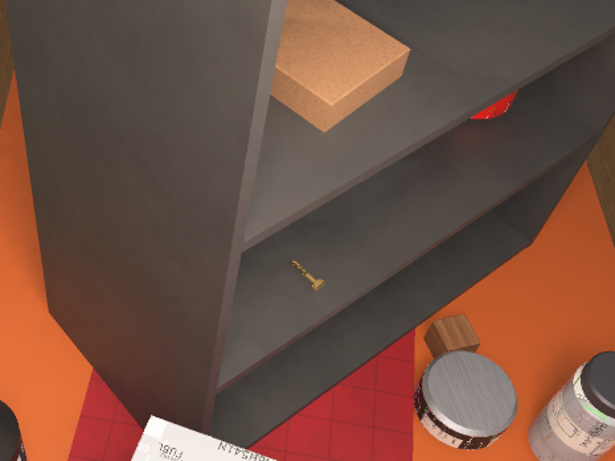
The depth gap between the spot at pixel (x=463, y=27) and the farther spot at pixel (x=497, y=399) is 15.8 cm.
The jar @ (x=593, y=412) appears at a camera distance of 66.7 cm.
Checking the spot at pixel (x=419, y=9) against the can @ (x=464, y=400), the one with less depth is the spot at pixel (x=419, y=9).
The spot at pixel (x=136, y=94) is at a depth of 42.4 cm.
Depth-wise, of the spot at pixel (x=538, y=196) and the spot at pixel (x=450, y=435), the nearer is the spot at pixel (x=450, y=435).
The distance from the camera to the spot at pixel (x=438, y=352) comes out to 78.2 cm.
